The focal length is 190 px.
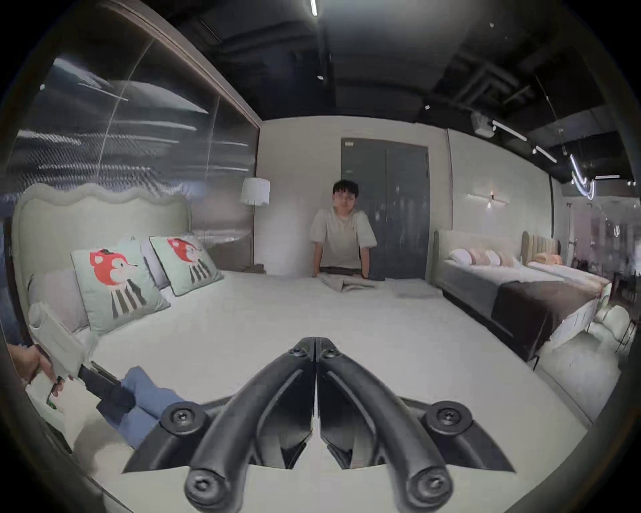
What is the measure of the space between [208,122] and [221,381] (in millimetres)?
2306

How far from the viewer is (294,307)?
2.719 ft

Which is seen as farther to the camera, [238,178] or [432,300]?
[238,178]

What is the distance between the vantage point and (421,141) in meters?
2.45

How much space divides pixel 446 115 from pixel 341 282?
366.0 centimetres

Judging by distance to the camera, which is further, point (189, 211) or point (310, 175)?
point (310, 175)

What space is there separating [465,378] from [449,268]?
2.35 metres

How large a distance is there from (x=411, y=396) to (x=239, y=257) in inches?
100.90

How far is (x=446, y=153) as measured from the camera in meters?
2.42

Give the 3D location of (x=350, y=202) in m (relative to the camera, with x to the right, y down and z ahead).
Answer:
(0.221, -0.414, 1.373)

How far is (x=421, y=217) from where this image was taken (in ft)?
8.70

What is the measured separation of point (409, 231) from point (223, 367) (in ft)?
9.53

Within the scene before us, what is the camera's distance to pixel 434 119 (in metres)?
2.33

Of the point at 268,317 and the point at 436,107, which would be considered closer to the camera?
the point at 268,317

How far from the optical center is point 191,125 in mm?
1250

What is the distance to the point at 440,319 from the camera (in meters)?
0.69

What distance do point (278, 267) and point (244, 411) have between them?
9.591 feet

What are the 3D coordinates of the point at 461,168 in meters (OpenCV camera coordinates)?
(2.392, -1.500, 2.403)

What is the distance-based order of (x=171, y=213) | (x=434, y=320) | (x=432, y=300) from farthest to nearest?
(x=171, y=213) > (x=432, y=300) > (x=434, y=320)

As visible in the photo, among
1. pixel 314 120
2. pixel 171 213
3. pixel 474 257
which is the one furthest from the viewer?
pixel 314 120

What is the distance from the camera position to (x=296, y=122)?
2.59m

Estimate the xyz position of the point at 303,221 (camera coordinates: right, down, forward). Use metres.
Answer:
(-0.248, -0.531, 2.799)

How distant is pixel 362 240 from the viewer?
4.686 ft
